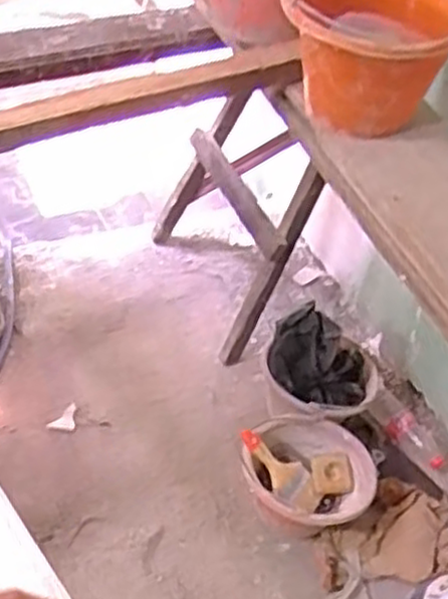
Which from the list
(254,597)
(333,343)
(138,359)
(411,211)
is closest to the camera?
(411,211)

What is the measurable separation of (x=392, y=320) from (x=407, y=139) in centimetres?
85.4

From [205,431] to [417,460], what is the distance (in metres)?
0.483

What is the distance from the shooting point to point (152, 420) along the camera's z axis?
5.621 ft

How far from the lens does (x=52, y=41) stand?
1.360 metres

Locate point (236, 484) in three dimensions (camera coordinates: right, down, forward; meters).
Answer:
(0.028, 0.396, 1.588)

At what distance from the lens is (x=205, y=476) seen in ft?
5.347

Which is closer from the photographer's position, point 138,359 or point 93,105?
point 93,105

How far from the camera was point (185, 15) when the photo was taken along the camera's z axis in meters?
1.432

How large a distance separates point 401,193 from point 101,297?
43.68 inches

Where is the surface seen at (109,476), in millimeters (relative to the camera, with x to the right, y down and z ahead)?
(-242, 377, 1565)

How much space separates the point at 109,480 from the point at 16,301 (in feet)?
1.995

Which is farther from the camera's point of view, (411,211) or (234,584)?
(234,584)

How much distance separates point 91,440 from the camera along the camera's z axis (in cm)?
162.7

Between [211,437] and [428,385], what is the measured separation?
523mm

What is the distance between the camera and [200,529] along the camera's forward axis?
1511 millimetres

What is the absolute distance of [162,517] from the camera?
1.495m

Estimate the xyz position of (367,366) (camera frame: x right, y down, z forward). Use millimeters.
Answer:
(314, 150, 1692)

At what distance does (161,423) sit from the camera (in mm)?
1715

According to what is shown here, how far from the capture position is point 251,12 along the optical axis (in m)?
1.232

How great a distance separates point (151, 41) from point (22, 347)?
2.594 feet

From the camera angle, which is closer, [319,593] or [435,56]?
[435,56]

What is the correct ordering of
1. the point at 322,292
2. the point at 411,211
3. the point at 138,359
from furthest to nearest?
the point at 322,292 → the point at 138,359 → the point at 411,211
